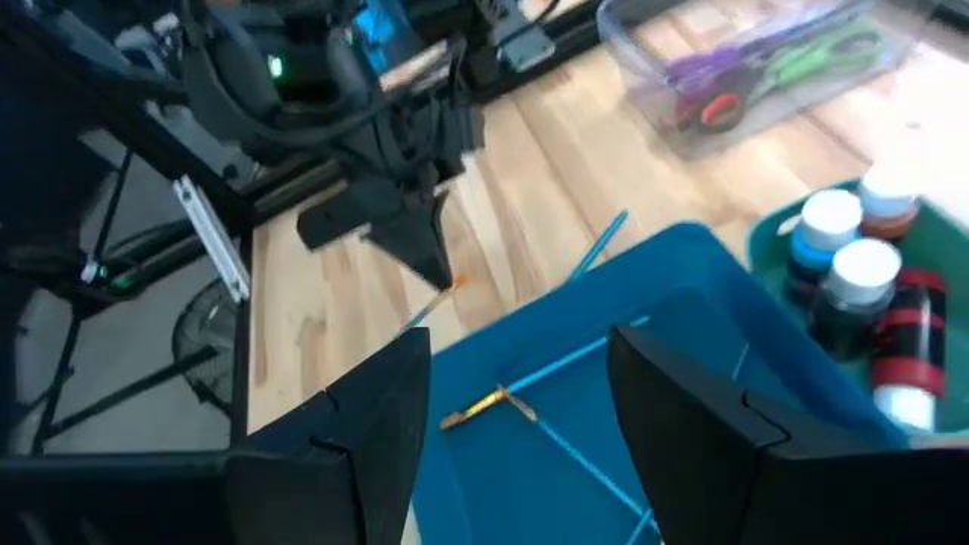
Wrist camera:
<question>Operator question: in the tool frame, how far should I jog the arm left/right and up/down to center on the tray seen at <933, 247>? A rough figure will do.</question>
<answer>right: 264 millimetres; down: 36 millimetres</answer>
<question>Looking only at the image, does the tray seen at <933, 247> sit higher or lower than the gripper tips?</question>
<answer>higher</answer>
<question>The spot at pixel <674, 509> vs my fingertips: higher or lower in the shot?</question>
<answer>lower</answer>
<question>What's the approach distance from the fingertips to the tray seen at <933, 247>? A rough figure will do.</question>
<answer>around 187 millimetres</answer>
